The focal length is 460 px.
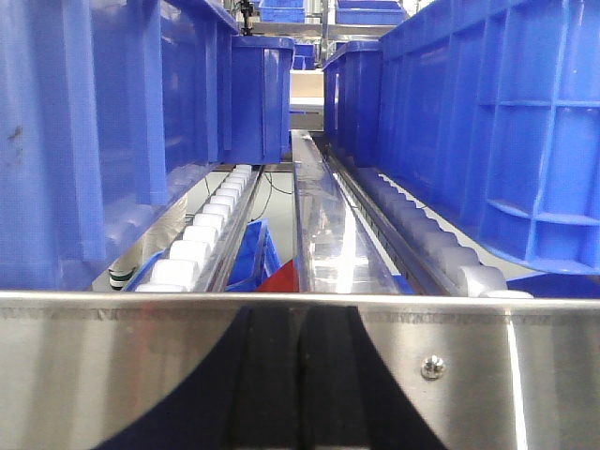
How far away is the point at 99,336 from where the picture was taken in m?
0.170

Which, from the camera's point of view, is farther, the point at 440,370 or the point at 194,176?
the point at 194,176

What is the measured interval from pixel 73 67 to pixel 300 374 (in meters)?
0.180

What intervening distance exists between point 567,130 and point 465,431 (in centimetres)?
14.8

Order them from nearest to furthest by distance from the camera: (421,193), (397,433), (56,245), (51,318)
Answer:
(397,433) → (51,318) → (56,245) → (421,193)

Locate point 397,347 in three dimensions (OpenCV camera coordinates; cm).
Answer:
(4.1, 5.4, 17.5)

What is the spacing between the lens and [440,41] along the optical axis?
15.08 inches

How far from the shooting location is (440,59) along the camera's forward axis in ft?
1.263

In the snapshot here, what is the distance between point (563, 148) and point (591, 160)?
1.3 centimetres

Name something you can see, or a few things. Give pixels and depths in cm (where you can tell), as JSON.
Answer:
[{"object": "steel rail", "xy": [488, 376], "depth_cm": 16.8}, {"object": "steel guide", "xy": [329, 244]}]

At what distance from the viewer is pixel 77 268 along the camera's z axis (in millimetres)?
229

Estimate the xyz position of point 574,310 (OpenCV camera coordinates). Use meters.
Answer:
(0.106, 0.040, 0.173)

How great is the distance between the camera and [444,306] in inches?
6.70

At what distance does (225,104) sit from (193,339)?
0.466m

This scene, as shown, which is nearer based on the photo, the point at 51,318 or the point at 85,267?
the point at 51,318

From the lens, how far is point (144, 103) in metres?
0.308

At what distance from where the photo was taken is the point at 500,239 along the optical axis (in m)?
0.266

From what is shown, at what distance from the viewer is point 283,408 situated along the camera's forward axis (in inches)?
2.85
